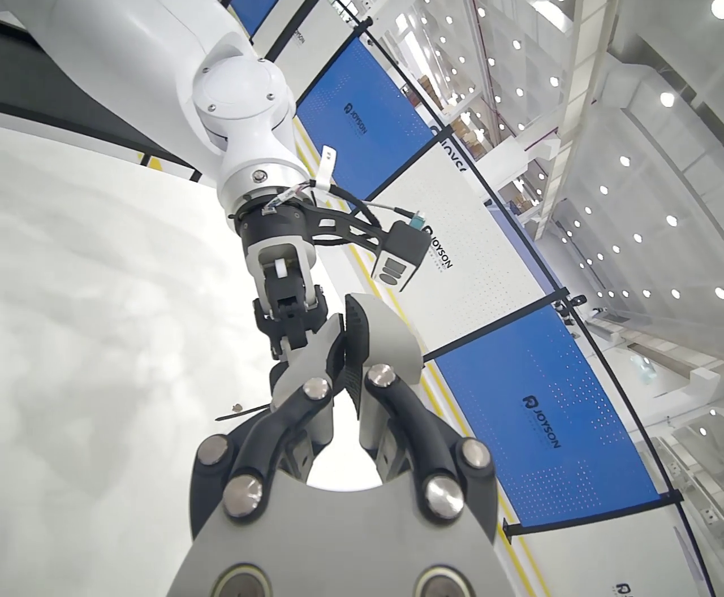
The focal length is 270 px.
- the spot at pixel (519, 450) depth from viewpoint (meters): 1.77
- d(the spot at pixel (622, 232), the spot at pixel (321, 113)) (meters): 6.15
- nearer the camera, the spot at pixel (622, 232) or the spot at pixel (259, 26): spot at pixel (259, 26)
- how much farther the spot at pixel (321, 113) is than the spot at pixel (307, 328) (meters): 1.83
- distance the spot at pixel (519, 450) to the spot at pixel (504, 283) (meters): 1.16
